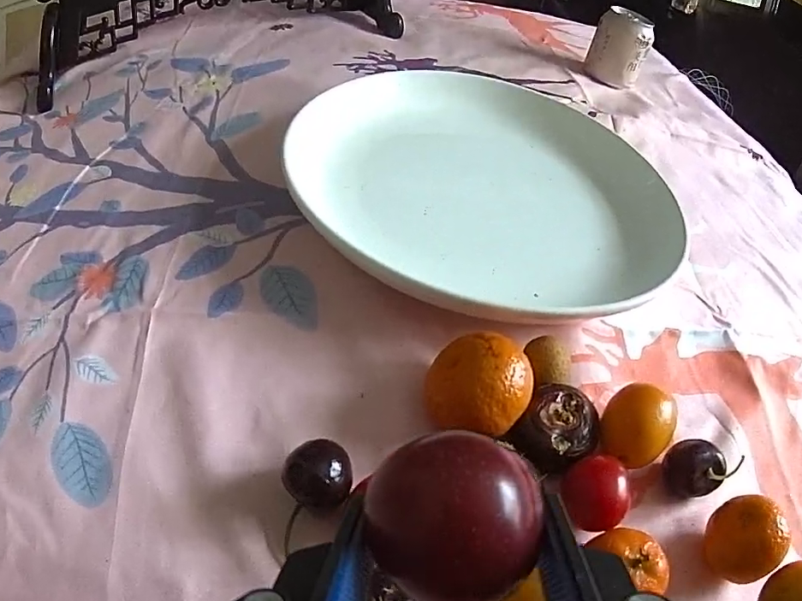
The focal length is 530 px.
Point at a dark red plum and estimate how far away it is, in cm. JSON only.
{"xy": [453, 518], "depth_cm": 9.7}
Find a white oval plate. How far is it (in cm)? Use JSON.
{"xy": [658, 256], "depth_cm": 29.7}
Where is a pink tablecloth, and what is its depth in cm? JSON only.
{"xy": [24, 514], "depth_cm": 15.8}
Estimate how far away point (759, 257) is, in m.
0.361
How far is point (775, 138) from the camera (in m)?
1.344
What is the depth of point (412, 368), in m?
0.242
